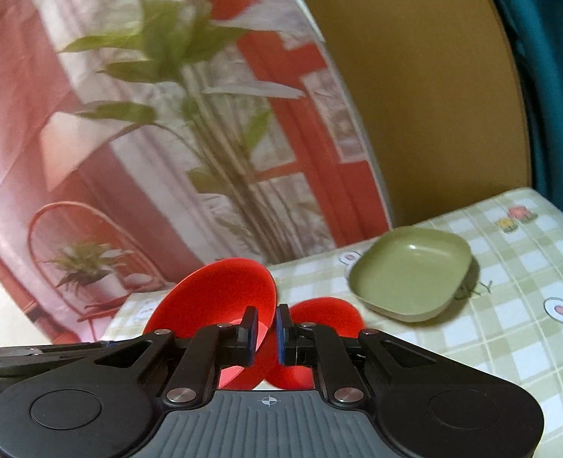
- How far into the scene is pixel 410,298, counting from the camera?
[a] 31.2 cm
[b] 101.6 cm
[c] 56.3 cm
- [a] 31.2 cm
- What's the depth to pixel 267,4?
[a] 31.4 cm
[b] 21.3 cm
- [a] 31.4 cm
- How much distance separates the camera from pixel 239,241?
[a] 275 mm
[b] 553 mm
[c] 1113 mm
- [b] 553 mm
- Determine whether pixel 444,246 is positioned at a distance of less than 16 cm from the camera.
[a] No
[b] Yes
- [a] No
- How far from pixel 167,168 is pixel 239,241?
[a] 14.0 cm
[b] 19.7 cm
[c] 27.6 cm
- [b] 19.7 cm
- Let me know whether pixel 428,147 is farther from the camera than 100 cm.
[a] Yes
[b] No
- [b] No
